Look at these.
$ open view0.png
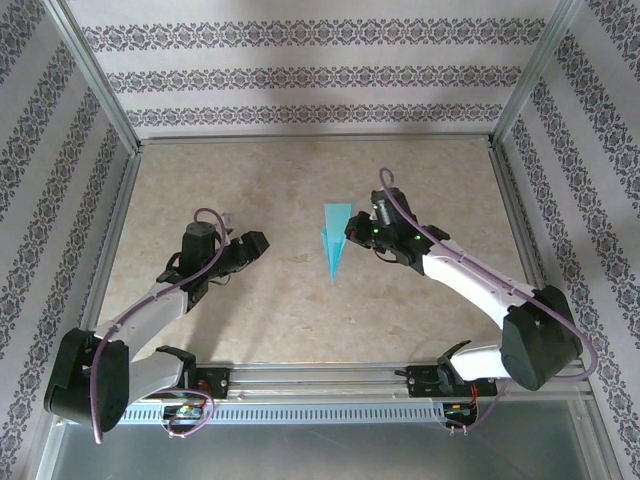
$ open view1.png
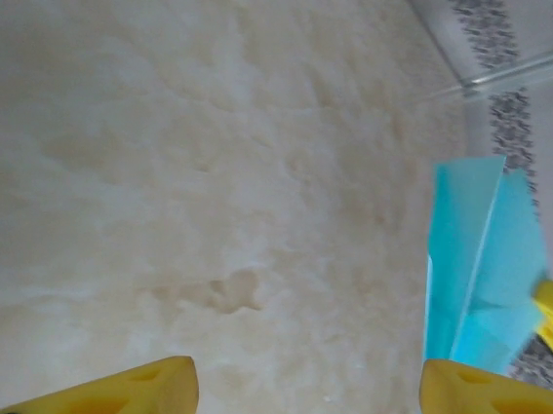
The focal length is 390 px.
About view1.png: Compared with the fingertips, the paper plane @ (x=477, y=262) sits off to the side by 10.0 centimeters right.
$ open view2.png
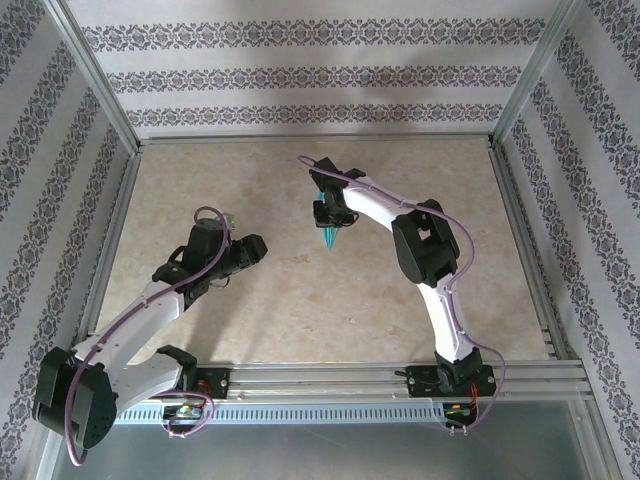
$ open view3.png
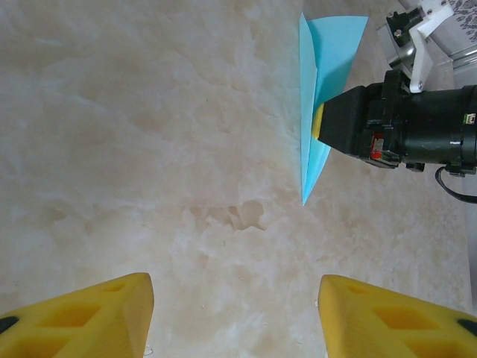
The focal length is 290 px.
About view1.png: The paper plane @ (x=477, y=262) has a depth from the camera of 22.6 centimeters.
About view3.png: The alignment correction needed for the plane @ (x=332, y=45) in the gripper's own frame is 10.4 centimeters right and 6.6 centimeters up.
